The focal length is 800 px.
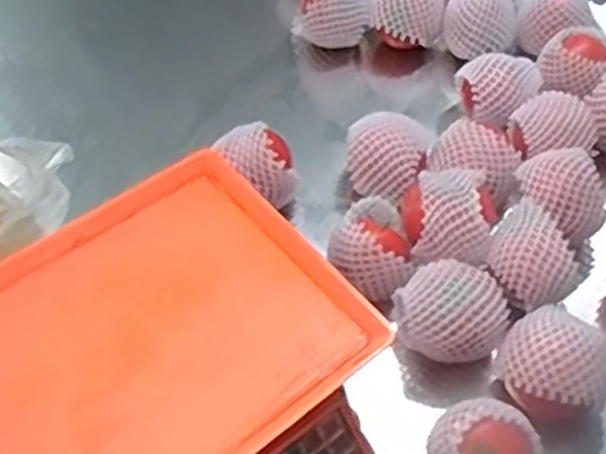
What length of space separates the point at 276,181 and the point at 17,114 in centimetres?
32.7

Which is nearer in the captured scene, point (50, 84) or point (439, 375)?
point (439, 375)

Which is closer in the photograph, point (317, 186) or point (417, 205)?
point (417, 205)

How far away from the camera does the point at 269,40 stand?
955 millimetres

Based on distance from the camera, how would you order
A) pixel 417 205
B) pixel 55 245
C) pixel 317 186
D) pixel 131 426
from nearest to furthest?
1. pixel 131 426
2. pixel 55 245
3. pixel 417 205
4. pixel 317 186

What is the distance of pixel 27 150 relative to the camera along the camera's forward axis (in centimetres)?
76.7

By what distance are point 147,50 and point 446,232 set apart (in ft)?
1.518

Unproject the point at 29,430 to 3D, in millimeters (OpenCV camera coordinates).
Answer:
(-174, 131, 554)

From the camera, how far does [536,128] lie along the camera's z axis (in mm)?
773

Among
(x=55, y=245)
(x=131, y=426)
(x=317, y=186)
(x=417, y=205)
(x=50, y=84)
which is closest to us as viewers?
(x=131, y=426)

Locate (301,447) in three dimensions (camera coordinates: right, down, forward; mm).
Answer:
(1, 153, 566)

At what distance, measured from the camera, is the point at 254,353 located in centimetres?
56.5

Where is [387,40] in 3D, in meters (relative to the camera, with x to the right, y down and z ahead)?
(0.098, -0.212, 0.890)

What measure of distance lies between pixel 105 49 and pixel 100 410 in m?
0.529

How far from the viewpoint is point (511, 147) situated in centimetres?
75.1

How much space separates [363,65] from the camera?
0.924 m

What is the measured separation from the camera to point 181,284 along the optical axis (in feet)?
1.968

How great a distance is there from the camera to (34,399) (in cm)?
56.4

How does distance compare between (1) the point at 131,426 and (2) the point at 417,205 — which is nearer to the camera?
(1) the point at 131,426

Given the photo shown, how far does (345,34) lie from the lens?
2.929 ft

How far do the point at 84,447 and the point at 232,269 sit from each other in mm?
156

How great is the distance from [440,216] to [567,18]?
1.090 ft

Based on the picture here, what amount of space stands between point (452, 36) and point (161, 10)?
36.5 cm
